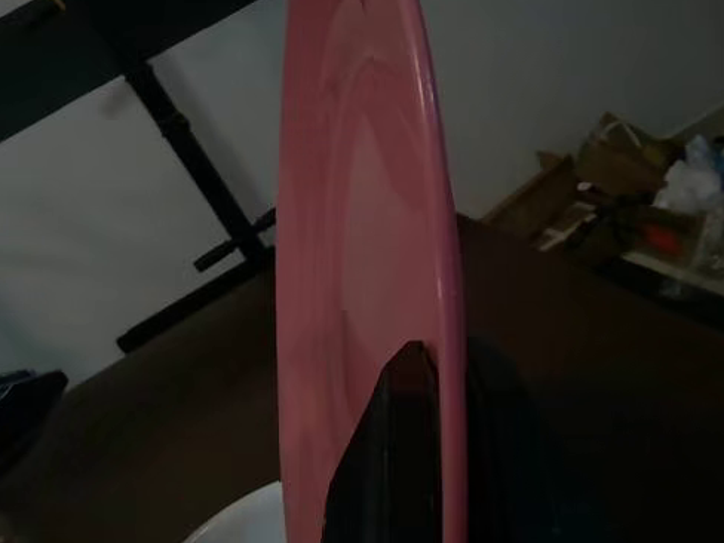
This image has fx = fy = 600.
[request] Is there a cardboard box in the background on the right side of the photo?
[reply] Yes, there is a cardboard box in the background on the right.
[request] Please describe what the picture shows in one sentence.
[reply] In a dimly lit room, a dark gripper holds a pink plate on its edge above a dark brown surface, with part of a white rounded object below and a cluttered cardboard box in the background.
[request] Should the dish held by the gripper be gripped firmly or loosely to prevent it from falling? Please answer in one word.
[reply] Firmly
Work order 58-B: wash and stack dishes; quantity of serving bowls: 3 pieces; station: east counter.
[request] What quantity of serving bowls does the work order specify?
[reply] 3 pieces
[request] Is it more than 3 in from the camera to the pink plate at (x=367, y=306)?
[reply] Yes.
